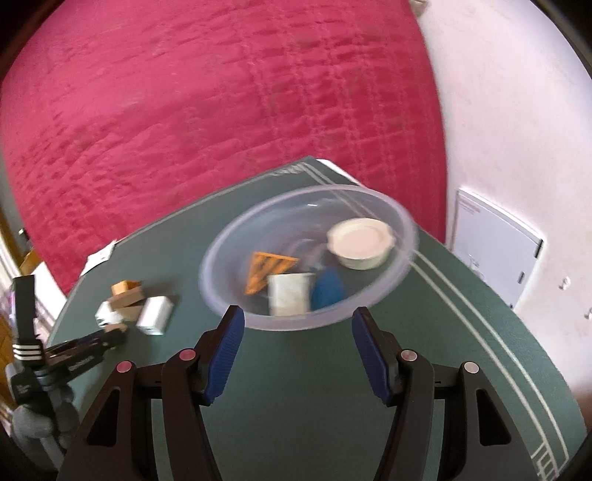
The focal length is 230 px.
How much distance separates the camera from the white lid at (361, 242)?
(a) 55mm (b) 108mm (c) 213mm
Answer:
(c)
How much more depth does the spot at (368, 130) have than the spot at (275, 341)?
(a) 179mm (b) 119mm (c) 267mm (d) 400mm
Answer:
(d)
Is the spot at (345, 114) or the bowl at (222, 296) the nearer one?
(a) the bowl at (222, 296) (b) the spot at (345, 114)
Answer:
(a)
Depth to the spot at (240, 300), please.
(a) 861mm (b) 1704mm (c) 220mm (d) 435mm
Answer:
(c)
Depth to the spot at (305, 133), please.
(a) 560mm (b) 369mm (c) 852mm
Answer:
(a)
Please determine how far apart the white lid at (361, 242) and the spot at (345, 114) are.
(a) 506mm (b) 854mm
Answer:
(a)
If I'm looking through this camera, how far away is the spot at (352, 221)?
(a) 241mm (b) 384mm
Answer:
(a)
